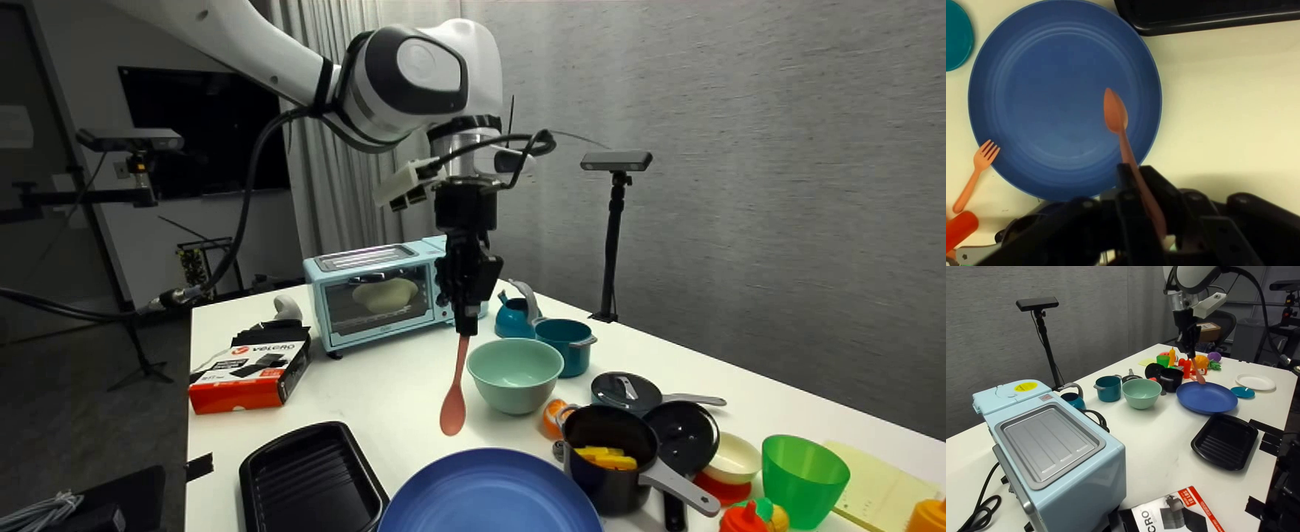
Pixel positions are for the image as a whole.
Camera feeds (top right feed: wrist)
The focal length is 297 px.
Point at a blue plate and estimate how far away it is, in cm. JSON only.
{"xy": [1056, 101], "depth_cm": 39.7}
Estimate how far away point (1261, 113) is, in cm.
35.1
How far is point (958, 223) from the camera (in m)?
0.427
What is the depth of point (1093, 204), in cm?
11.9
